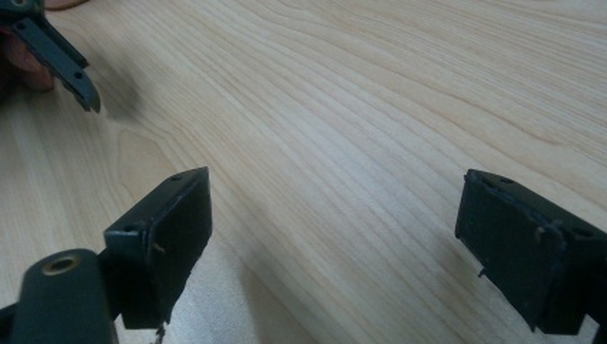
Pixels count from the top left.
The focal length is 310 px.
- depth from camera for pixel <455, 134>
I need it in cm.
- ~13.0 cm
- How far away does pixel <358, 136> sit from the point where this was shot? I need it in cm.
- ~13.6 cm
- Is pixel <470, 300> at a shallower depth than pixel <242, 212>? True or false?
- true
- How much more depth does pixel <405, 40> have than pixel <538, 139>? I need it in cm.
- ~4.4 cm
